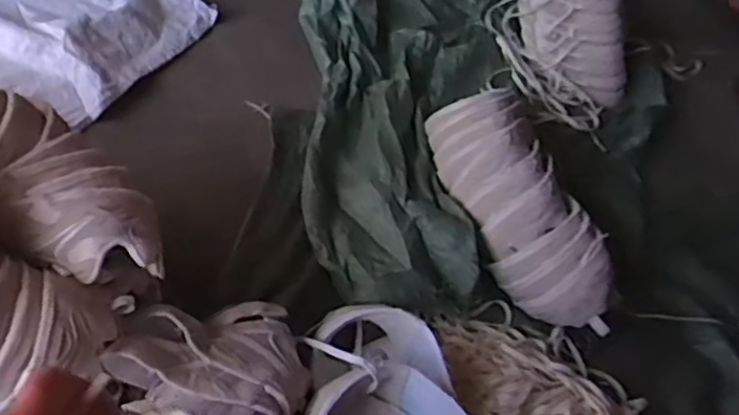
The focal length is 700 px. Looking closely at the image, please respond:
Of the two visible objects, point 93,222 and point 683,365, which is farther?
point 683,365

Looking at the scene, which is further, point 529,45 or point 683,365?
point 529,45

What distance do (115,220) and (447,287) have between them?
0.515 meters

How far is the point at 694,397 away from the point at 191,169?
887 millimetres

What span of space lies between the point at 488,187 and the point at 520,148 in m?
0.077

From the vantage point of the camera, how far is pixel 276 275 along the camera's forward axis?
1126 millimetres

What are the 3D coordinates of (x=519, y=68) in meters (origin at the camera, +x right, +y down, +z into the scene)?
(0.315, -0.293, 1.508)

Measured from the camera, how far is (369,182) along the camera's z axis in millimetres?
1108

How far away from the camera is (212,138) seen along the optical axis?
4.096ft

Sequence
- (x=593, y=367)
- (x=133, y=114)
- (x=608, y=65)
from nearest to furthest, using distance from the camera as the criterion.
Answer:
1. (x=593, y=367)
2. (x=133, y=114)
3. (x=608, y=65)

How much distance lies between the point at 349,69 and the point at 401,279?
474 millimetres

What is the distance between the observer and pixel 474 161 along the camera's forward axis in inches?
45.20

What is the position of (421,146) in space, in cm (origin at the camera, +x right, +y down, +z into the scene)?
(8.9, -10.5, 121.7)

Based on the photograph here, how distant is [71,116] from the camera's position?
1162 mm

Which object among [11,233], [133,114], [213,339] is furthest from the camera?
[133,114]

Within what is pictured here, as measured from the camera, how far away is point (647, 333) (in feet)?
3.571

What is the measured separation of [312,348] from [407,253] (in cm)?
23.4

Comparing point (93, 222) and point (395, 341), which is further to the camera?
point (395, 341)

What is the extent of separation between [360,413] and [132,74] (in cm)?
73.4

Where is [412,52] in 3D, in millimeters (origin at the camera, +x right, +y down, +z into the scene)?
(84, -306, 1403)

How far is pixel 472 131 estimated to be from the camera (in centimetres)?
117.8

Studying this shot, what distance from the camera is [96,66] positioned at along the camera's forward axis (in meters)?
1.183

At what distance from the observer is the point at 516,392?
90.9 cm
